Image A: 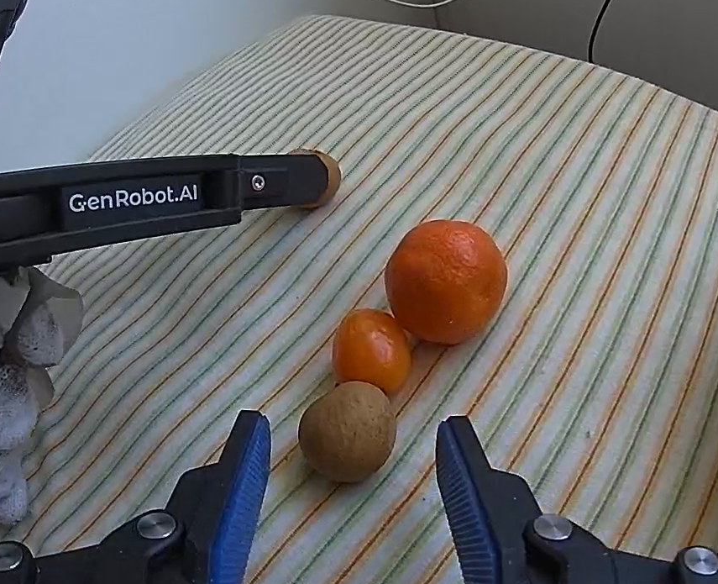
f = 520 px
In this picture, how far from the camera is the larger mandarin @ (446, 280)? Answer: ~139 mm
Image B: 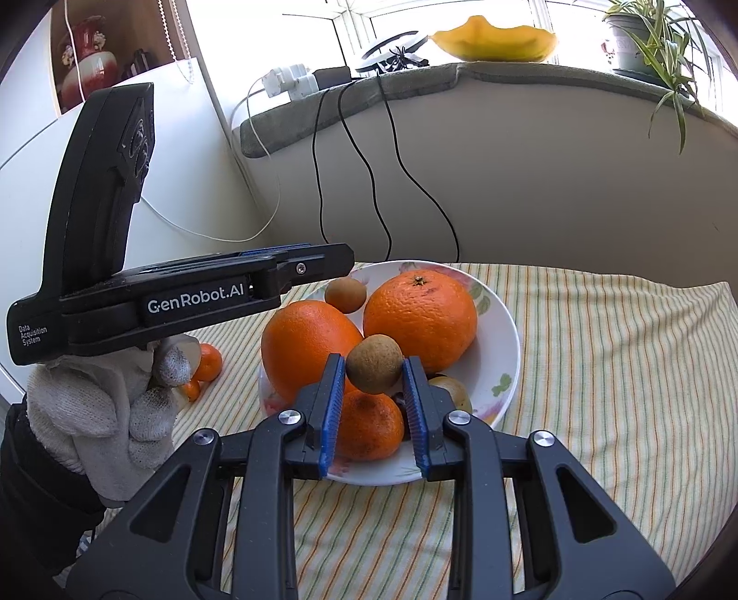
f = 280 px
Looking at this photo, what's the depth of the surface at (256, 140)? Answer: ~438 mm
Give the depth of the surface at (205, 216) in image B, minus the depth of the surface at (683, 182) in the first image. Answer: 293 mm
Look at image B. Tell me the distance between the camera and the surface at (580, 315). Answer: ~183 mm
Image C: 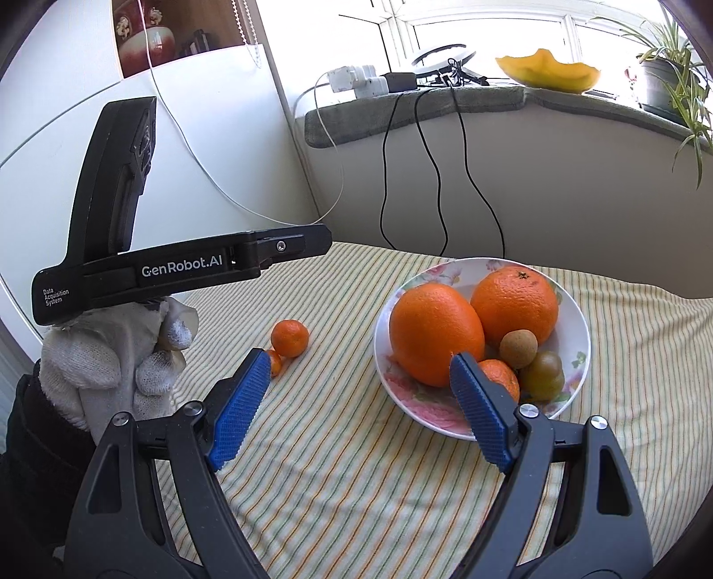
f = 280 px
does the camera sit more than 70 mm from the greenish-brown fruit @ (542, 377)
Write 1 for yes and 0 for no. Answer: 1
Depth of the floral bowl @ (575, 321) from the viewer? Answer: ~169 mm
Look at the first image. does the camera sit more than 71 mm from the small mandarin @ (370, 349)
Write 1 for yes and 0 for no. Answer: 1
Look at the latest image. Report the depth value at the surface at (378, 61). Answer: ~813 mm
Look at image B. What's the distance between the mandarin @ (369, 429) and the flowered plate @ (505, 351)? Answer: ~94 mm
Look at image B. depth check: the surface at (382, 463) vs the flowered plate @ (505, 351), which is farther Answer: The flowered plate @ (505, 351)
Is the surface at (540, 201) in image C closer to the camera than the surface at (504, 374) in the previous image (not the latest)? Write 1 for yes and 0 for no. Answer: 0
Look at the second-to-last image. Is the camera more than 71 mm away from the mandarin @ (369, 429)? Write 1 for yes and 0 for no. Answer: 1
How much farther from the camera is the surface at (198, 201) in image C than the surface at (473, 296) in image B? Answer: 195 mm
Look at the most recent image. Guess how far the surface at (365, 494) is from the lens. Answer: ~142 mm
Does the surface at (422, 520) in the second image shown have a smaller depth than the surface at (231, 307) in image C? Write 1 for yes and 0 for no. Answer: 1
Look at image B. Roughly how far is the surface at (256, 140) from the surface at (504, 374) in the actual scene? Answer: ~523 mm
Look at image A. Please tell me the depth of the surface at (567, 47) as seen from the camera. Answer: ~384 mm
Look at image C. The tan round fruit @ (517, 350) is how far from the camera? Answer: ~144 mm
